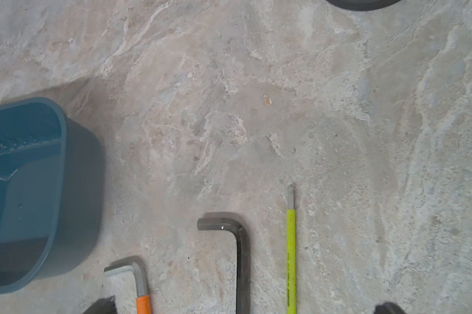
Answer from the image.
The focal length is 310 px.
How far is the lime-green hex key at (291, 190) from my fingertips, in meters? approximately 0.180 m
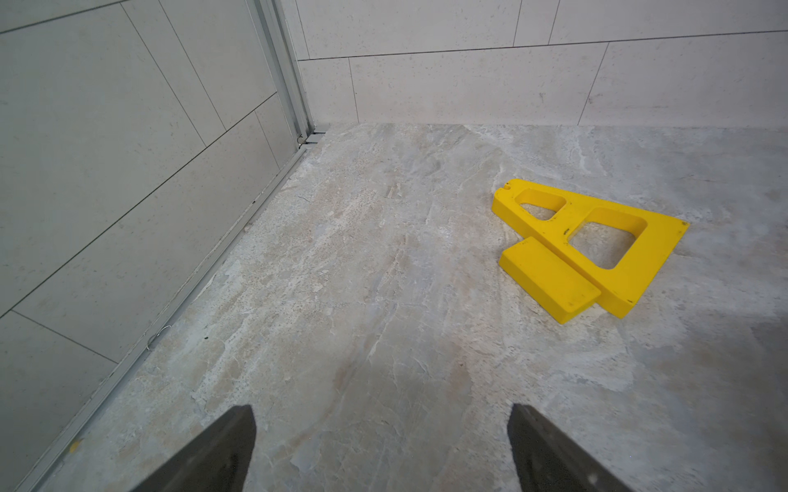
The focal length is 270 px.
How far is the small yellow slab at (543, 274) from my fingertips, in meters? approximately 0.151 m
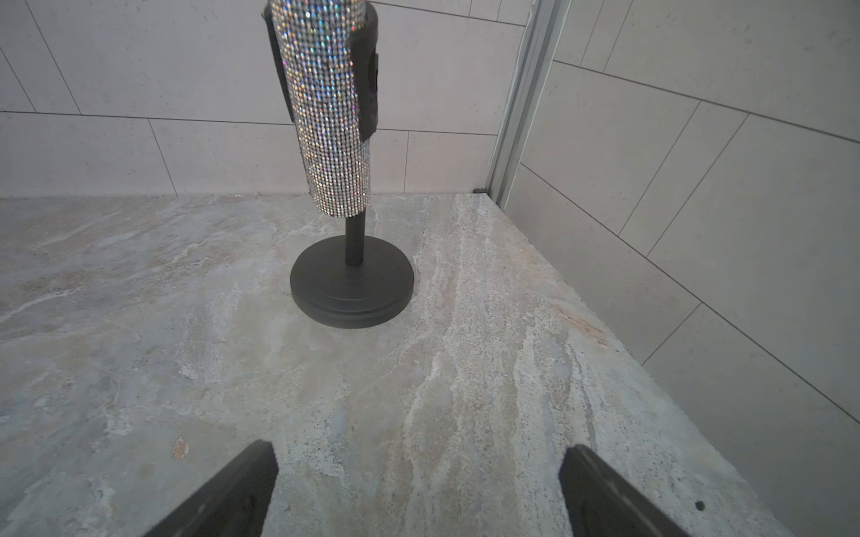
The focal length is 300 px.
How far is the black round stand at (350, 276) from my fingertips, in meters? approximately 0.200 m
